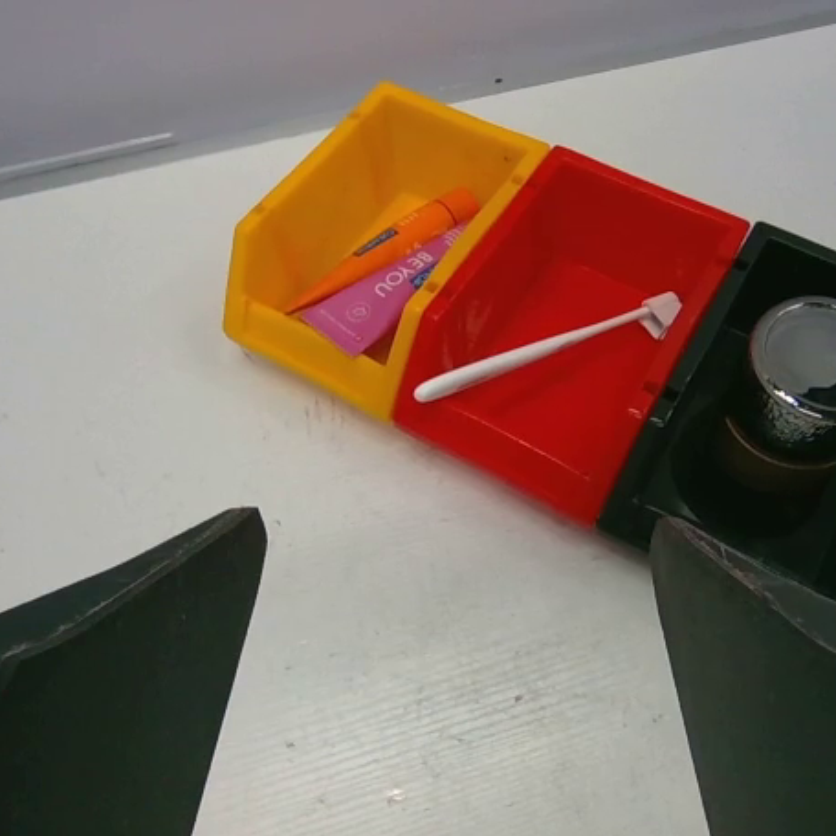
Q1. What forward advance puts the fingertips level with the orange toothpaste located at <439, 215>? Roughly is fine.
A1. approximately 12 inches

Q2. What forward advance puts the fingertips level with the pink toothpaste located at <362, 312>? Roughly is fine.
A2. approximately 9 inches

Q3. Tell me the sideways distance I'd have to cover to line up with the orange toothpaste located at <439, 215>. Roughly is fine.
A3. left 1 inch

